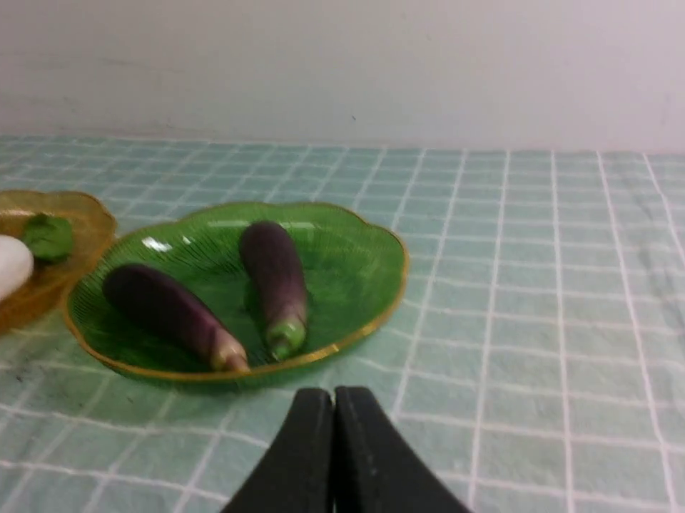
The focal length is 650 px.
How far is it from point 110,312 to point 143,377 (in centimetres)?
11.8

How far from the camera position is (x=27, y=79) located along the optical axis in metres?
0.910

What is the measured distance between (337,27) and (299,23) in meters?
0.047

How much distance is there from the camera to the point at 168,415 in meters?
0.401

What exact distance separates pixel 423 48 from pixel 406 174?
15.6 cm

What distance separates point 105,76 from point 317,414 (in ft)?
2.909

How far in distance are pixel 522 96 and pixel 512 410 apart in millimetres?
482

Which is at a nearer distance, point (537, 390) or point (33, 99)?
point (537, 390)

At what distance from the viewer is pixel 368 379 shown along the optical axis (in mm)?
426

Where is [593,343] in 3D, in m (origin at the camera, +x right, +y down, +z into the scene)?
(0.172, 0.060, 0.453)

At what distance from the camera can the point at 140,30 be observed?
2.754 feet

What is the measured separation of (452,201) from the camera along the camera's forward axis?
2.202ft

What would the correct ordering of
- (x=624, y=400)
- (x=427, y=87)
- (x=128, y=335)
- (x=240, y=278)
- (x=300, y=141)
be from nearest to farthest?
1. (x=624, y=400)
2. (x=128, y=335)
3. (x=240, y=278)
4. (x=427, y=87)
5. (x=300, y=141)

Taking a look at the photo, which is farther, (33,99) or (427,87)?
(33,99)

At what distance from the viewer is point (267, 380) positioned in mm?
400

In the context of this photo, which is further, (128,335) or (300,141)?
(300,141)

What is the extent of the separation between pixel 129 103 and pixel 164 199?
25.3 centimetres

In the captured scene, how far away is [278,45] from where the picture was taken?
2.653 feet

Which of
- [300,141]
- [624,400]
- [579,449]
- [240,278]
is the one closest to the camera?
[579,449]

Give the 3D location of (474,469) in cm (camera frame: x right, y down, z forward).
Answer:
(7.2, 11.7, 35.7)

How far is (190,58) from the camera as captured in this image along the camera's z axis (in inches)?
33.17

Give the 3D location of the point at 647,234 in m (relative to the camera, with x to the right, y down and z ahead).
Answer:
(0.269, -0.019, 0.588)

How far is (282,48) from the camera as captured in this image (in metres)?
0.808
